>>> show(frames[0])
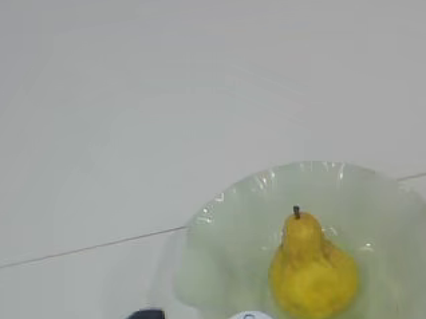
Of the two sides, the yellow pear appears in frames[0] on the right.
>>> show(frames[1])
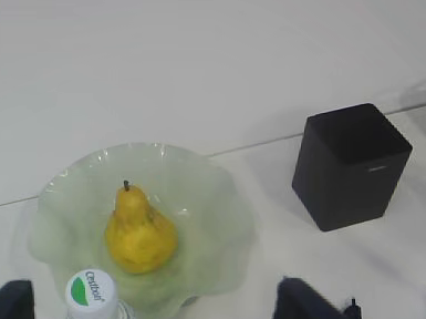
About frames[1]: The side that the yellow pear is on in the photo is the left.
